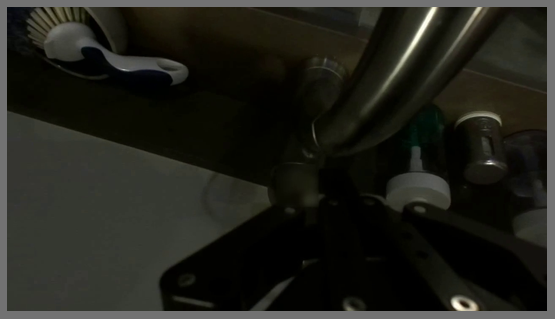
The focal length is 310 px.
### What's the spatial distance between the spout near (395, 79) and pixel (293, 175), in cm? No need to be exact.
Around 15 centimeters

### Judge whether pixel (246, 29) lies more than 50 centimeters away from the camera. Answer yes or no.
No

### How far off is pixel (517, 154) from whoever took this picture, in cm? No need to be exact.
Around 35 centimeters

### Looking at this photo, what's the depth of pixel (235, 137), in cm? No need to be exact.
Around 39 centimeters

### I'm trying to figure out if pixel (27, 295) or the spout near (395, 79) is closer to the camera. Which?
The spout near (395, 79)

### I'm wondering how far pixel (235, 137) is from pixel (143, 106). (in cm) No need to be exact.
Around 12 centimeters

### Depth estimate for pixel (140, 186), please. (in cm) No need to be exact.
Around 36 centimeters

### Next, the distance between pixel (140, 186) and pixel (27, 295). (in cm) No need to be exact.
Around 14 centimeters

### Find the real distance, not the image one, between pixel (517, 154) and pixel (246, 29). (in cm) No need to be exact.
Around 33 centimeters

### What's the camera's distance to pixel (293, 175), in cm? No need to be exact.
Around 26 centimeters

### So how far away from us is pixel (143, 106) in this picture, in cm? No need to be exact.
Around 39 centimeters

